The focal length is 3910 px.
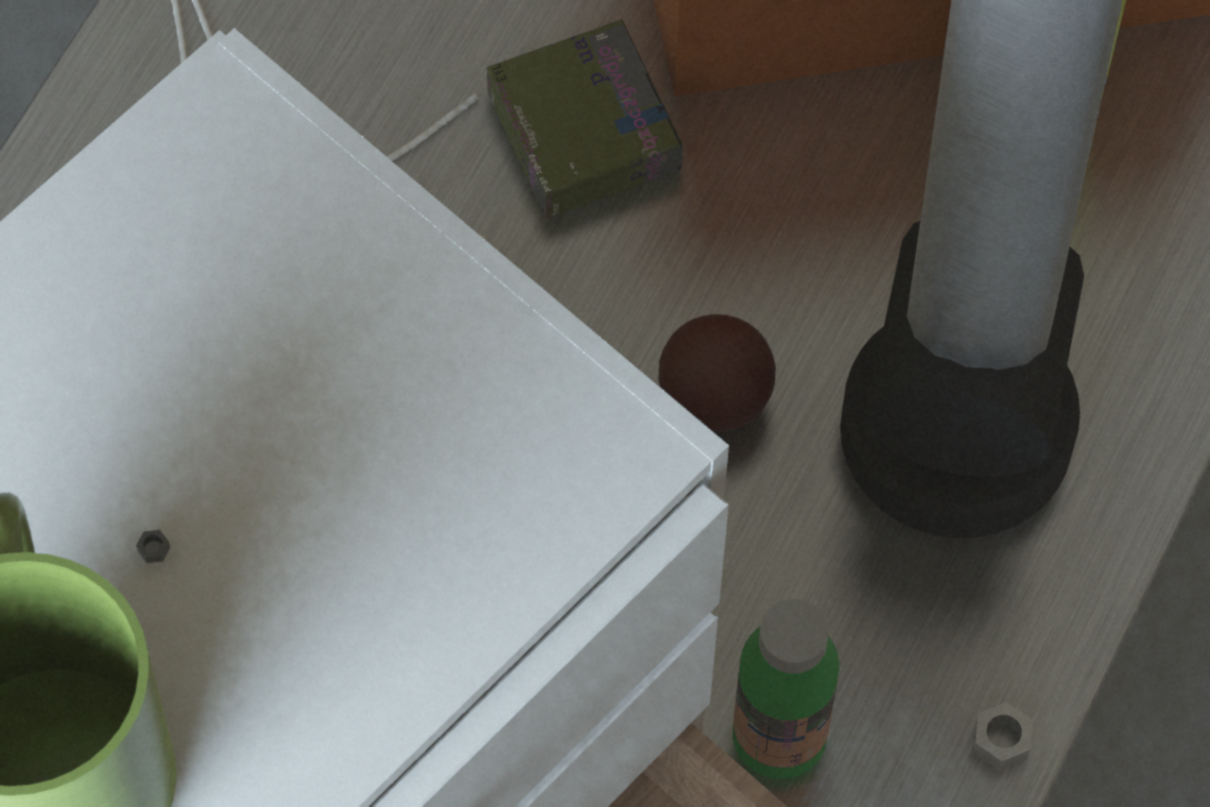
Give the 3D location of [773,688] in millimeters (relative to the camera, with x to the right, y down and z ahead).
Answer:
(75, 126, 1733)

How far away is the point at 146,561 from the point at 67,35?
1.449 meters

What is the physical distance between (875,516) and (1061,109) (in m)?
0.373

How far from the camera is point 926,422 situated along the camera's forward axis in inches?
70.34

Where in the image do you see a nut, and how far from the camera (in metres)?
[149, 538], 1.309 metres

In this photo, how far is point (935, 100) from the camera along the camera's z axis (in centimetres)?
197.8

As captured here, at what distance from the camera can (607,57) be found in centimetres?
195.6

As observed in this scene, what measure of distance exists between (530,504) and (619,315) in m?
0.611

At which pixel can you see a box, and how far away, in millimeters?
(584,118), 1941 millimeters

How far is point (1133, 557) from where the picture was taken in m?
1.872

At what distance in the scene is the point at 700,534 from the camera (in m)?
1.329

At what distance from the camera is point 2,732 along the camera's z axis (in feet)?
4.191

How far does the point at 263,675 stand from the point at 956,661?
62.3 centimetres

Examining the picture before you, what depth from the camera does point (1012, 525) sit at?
1.872 m

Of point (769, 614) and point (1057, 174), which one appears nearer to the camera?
point (1057, 174)

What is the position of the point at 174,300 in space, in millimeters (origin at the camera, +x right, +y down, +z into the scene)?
(-149, -36, 1351)

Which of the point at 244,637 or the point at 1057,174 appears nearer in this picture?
the point at 244,637

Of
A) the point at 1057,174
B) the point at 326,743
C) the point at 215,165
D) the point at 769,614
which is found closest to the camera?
the point at 326,743

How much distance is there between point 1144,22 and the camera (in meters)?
1.996
